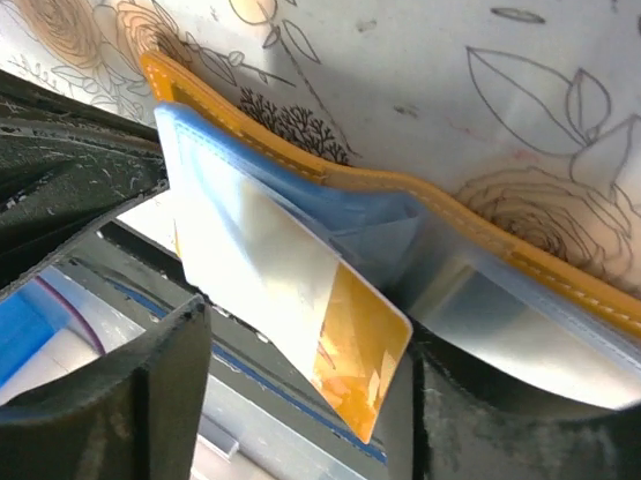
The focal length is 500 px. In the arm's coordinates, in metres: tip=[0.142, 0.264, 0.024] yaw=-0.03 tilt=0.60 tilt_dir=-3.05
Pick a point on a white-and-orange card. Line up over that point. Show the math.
White-and-orange card: pixel (293, 286)
Spot straight below the gripper: (288, 305)
Offset right in the picture ≈ 0.004 m
Offset up in the picture ≈ 0.019 m
Picture right, in the arm's axes = (cos(yaw), sin(yaw)) = (cos(-0.03), sin(-0.03)) = (1.000, -0.030)
Picture up, in the arm's axes = (-sin(yaw), cos(yaw)) = (0.030, 1.000)
Move = offset right × picture right + offset up × picture up = 0.004 × (1.000, -0.030) + 0.019 × (0.030, 1.000) = (0.005, 0.019) m
Goal = tip + move = (0.142, 0.264) + (0.005, 0.019) = (0.147, 0.283) m
Length of the move = √(0.005² + 0.019²) = 0.01965 m
Lined up before moving (within 0.02 m)? 0.01965 < 0.02, so yes
